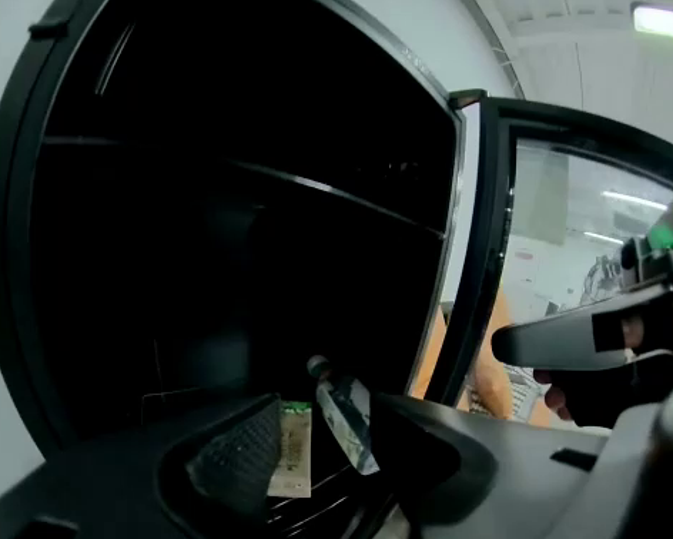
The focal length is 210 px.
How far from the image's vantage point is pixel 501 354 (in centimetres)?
10.8

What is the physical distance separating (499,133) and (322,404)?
0.39 metres

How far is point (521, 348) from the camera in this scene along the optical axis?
0.10 metres

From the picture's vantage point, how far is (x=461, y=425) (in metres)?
0.05

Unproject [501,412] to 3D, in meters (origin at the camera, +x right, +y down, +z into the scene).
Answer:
(0.537, 0.443, 0.510)

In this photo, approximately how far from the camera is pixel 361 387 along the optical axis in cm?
28.3

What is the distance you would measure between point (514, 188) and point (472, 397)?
2.328 ft

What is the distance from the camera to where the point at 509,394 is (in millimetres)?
530

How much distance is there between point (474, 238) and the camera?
20.5 cm

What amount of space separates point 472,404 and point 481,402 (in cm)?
3.4

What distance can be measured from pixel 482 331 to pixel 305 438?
0.23m

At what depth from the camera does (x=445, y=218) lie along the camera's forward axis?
0.23m

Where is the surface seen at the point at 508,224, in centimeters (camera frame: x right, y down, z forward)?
(18.4, -5.1, 19.9)

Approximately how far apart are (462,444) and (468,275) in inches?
7.84

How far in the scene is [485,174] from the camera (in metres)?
0.19

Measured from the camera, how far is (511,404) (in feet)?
1.69

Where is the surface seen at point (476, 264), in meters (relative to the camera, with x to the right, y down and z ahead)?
(0.144, -0.007, 0.202)
